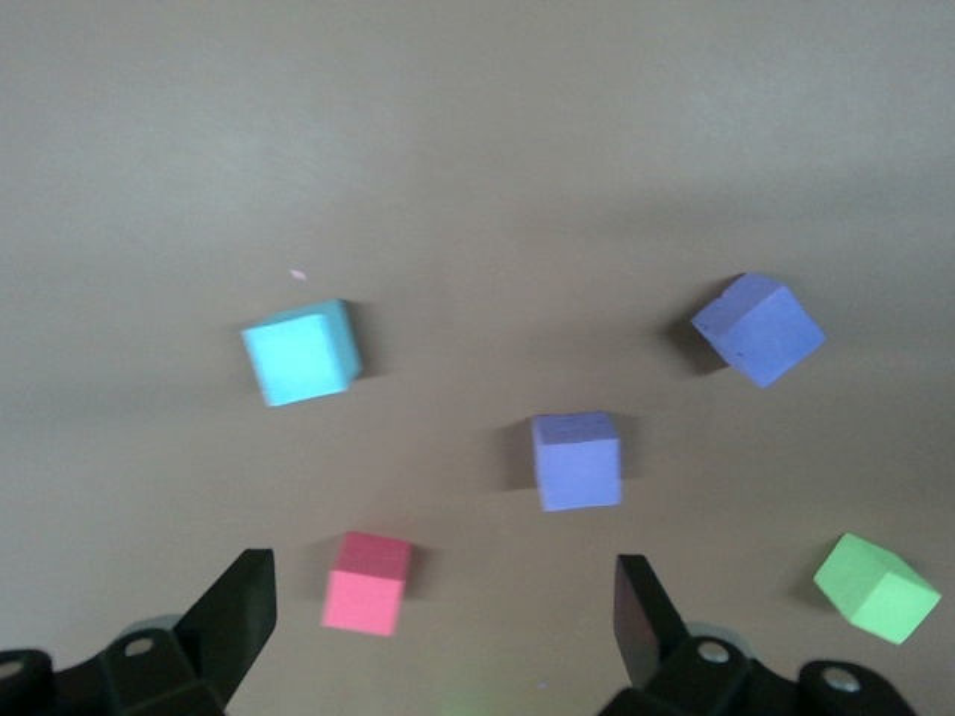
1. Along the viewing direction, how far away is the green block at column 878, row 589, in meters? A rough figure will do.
0.50 meters
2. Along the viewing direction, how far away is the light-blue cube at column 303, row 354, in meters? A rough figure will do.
0.43 meters
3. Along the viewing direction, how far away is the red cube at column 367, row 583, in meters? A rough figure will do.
0.49 meters
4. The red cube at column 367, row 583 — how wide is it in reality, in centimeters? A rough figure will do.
6 centimeters
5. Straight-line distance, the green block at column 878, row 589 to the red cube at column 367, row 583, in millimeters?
445 millimeters
